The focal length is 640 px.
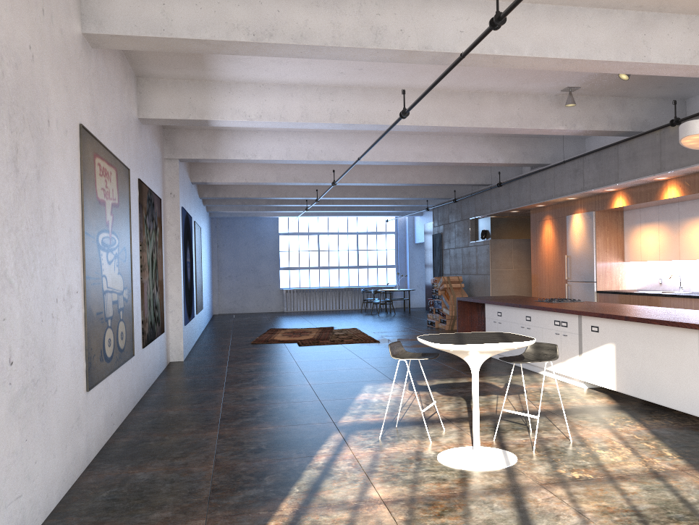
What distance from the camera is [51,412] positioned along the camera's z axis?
4210 mm

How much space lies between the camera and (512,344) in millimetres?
4583

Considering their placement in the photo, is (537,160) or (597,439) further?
(537,160)

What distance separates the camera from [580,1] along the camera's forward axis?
5980mm

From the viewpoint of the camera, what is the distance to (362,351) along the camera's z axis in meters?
11.8

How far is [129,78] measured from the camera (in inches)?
300

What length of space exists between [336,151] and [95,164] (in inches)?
249

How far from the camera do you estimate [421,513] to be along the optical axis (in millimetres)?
3869

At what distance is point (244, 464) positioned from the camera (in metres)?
5.00

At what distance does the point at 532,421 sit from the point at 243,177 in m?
9.67

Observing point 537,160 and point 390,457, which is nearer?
point 390,457

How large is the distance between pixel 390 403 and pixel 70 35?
15.3 ft

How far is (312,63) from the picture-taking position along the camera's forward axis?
304 inches

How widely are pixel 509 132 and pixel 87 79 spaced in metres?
5.97

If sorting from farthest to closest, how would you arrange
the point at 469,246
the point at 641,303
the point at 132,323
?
1. the point at 469,246
2. the point at 641,303
3. the point at 132,323

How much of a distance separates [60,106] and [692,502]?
496cm

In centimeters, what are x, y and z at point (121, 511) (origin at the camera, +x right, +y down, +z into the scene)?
(-144, 158, 409)

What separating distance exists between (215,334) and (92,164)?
424 inches

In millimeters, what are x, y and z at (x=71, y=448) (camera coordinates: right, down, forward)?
(-1986, 1331, 4652)

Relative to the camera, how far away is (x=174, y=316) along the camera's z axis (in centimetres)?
1114

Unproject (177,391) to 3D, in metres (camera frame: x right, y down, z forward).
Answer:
(-2.19, 1.65, 8.27)

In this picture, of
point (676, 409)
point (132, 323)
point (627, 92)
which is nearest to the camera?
point (676, 409)

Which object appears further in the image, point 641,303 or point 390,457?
point 641,303
